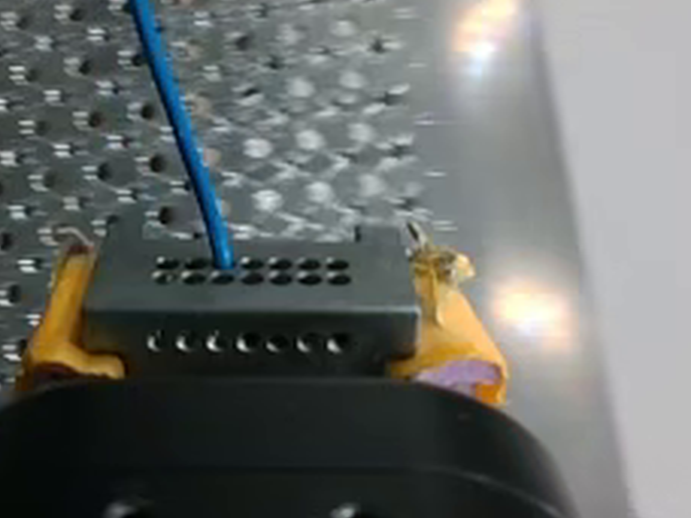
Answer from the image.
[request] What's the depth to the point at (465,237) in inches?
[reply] The point at (465,237) sits about 14.1in away.
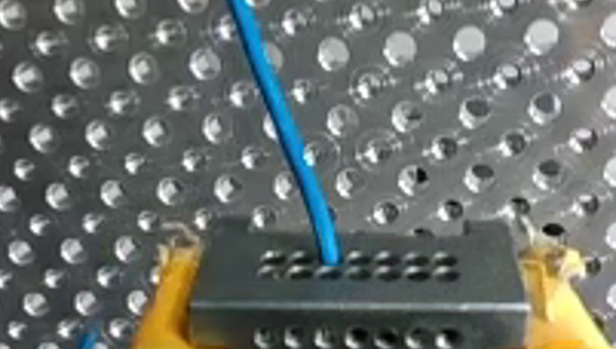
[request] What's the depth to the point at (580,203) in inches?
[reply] The point at (580,203) sits about 10.6in away.
